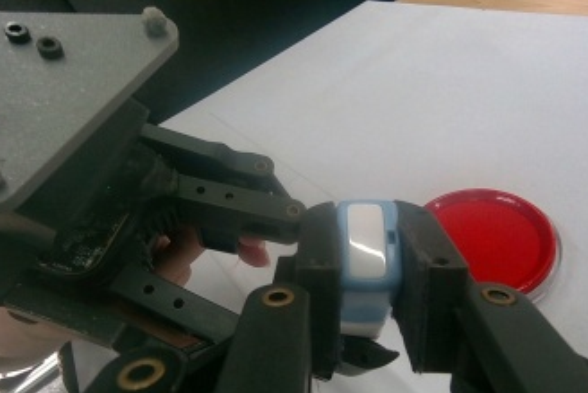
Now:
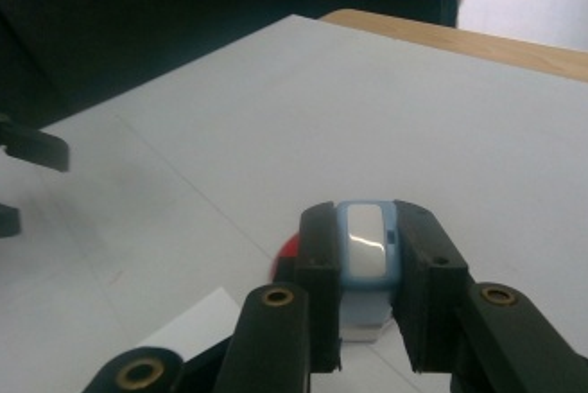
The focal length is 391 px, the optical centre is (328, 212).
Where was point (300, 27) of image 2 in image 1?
[378, 12]
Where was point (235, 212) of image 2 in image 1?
[345, 194]
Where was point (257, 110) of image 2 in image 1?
[348, 95]
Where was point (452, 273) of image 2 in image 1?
on the gripper
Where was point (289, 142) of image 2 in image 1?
[388, 122]
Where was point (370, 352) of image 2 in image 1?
hidden
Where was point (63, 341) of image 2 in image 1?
hidden
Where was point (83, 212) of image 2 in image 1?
hidden
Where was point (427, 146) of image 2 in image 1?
[544, 113]
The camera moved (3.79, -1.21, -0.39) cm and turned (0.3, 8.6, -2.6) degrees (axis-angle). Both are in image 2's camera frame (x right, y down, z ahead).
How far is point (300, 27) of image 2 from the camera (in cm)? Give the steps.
Same point in image 1: (378, 12)
Lens distortion: small
With the camera's turn undone = (378, 12) rotated by (-0.3, -8.6, 2.6) degrees = (328, 18)
Parallax in x = 328 - 300 = 28 px
Pixels from centre = 328 - 328 = 0 px
Depth = (focal length · move right - pixels from centre · move ahead) / parallax = (391 · 3.79 - 0 · (-0.39)) / 28 = (1481.89 - 0) / 28 = 1481.89 / 28 = 52.9 cm
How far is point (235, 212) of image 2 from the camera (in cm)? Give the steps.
Same point in image 1: (345, 194)
Lens distortion: small
With the camera's turn undone = (345, 194) rotated by (-0.3, -8.6, 2.6) degrees = (287, 195)
Parallax in x = 287 - 235 = 52 px
Pixels from centre = 287 - 328 = -41 px
Depth = (focal length · move right - pixels from centre · move ahead) / parallax = (391 · 3.79 - (-41) · (-0.39)) / 52 = (1481.89 - 15.99) / 52 = 1465.9 / 52 = 28.2 cm
